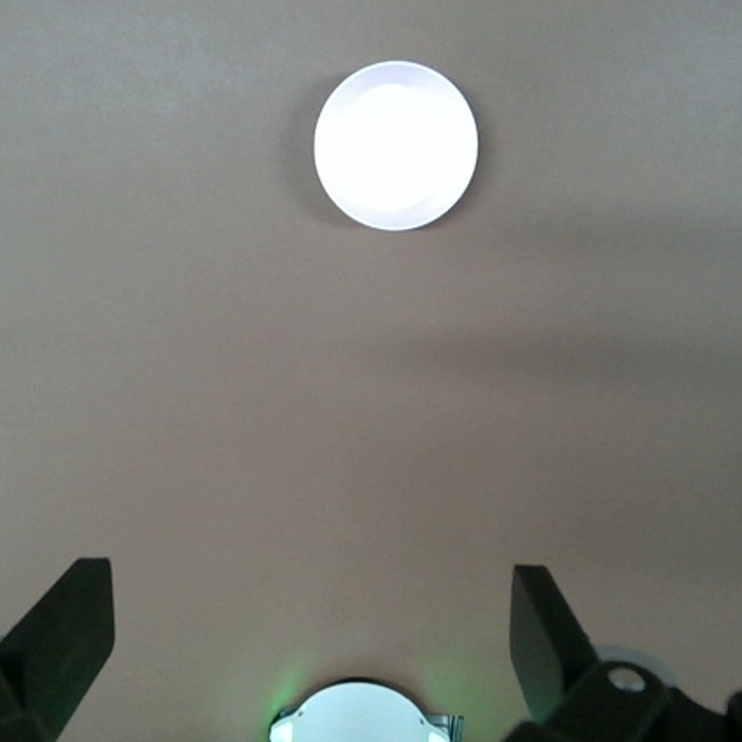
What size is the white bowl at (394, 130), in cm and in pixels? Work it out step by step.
Actual span ≈ 12.3 cm
Edges: (396, 62), (396, 230)
Apparent span = 230 − 62 = 168 px
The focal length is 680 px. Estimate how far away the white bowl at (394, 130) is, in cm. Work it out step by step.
Distance = focal length × actual span ÷ apparent span = 680 × 12.3 ÷ 168 = 49.8 cm
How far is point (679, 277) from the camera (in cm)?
55.8
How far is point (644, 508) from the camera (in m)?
0.62
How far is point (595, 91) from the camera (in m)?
0.52
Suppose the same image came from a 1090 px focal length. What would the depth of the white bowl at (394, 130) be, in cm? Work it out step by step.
Distance = focal length × actual span ÷ apparent span = 1090 × 12.3 ÷ 168 = 79.8 cm
